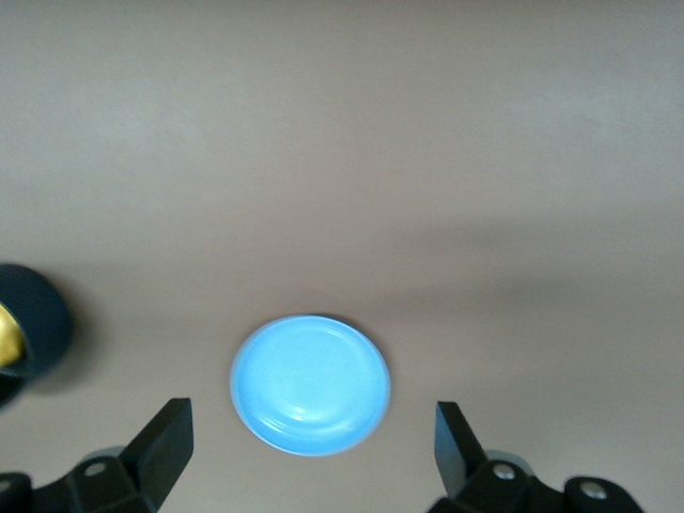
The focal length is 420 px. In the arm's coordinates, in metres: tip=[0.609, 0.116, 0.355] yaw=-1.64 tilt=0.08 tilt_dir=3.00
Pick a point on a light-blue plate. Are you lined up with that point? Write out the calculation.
Light-blue plate: pixel (310, 378)
Going straight down, the gripper lands at: (334, 250)
Offset right in the picture: about -0.034 m
Offset up in the picture: about -0.172 m
Picture right, in the arm's axes = (cos(yaw), sin(yaw)) = (cos(-1.64), sin(-1.64)) = (-0.069, -0.998)
Picture up, in the arm's axes = (-sin(yaw), cos(yaw)) = (0.998, -0.069)
Move = offset right * picture right + offset up * picture up = -0.034 * (-0.069, -0.998) + (-0.172) * (0.998, -0.069) = (-0.169, 0.046) m
Target = tip + move = (0.609, 0.116) + (-0.169, 0.046) = (0.440, 0.162) m
Distance to move = sqrt((-0.169)^2 + 0.046^2) = 0.175 m
Lined up (within 0.02 m)? 0.175 >= 0.02, so no
